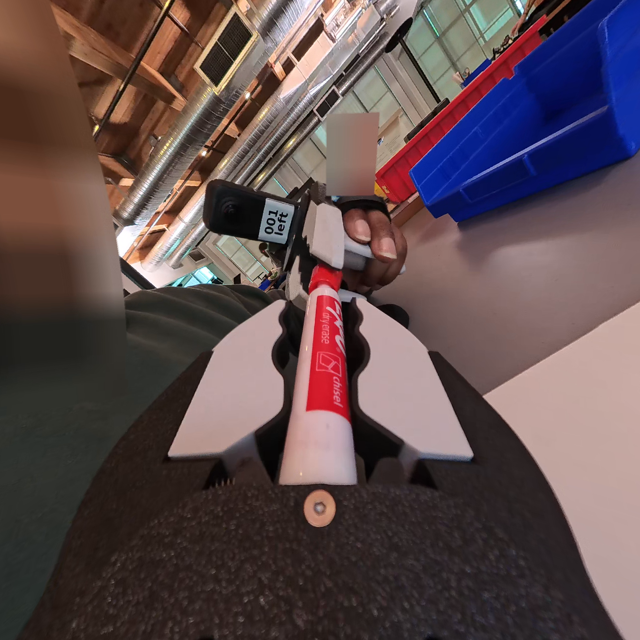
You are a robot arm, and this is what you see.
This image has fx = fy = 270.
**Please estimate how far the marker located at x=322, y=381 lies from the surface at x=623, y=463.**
Straight-line distance, the marker located at x=322, y=381 to the surface at x=623, y=463: 11.5 centimetres.

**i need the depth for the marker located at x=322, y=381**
The marker located at x=322, y=381 appears at a camera distance of 7.8 centimetres.

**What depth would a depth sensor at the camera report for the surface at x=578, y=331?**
The distance from the camera to the surface at x=578, y=331 is 14.5 centimetres.

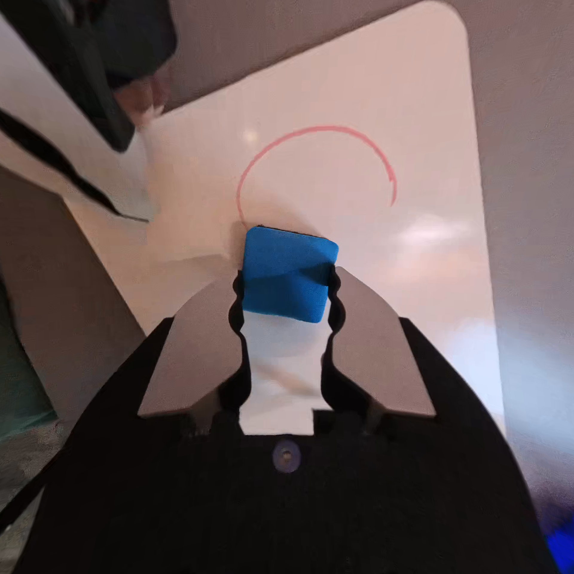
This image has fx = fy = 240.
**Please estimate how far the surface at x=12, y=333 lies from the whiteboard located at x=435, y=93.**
Straight-line distance, the surface at x=12, y=333 to the whiteboard located at x=435, y=93: 30.7 centimetres.

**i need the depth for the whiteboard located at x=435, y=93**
The whiteboard located at x=435, y=93 appears at a camera distance of 12.7 centimetres.

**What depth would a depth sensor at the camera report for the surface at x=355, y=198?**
The distance from the camera to the surface at x=355, y=198 is 14.3 centimetres.

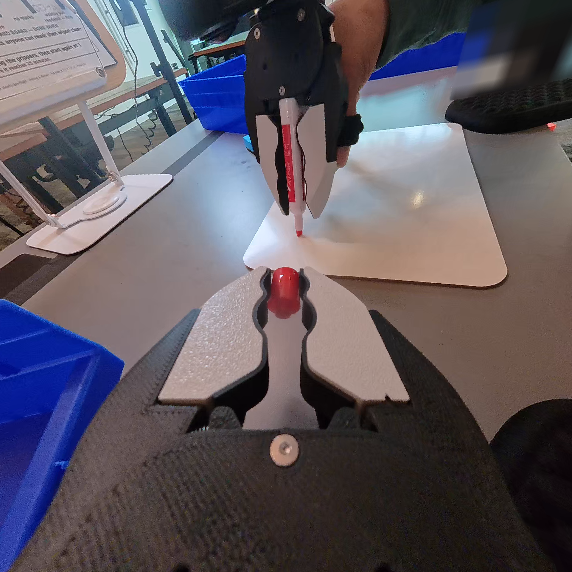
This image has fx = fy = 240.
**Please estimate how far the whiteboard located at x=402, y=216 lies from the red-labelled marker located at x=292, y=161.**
Straight-line distance, the whiteboard located at x=402, y=216 to the red-labelled marker located at x=292, y=161: 12.6 centimetres.

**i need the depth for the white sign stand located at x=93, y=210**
The white sign stand located at x=93, y=210 appears at a camera distance of 40.2 centimetres.

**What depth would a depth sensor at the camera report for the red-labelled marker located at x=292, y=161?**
The distance from the camera to the red-labelled marker located at x=292, y=161 is 21.8 centimetres.

